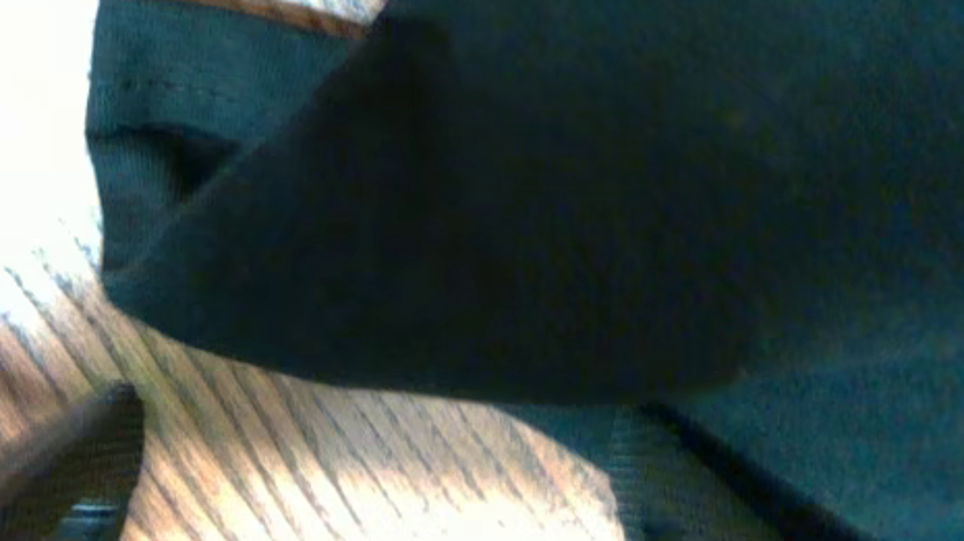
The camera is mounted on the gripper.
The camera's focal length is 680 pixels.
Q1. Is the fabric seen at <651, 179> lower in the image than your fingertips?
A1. No.

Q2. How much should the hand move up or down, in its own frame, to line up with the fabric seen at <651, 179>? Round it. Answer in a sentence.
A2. In the tool frame, the up-or-down offset from the tool line to the fabric seen at <651, 179> is 3 cm up.

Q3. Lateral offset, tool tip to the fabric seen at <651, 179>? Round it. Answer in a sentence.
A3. The sideways correction needed to align the end effector with the fabric seen at <651, 179> is 4 cm to the right.

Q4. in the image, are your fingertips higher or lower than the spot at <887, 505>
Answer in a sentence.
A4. The fingertips are higher in the image.

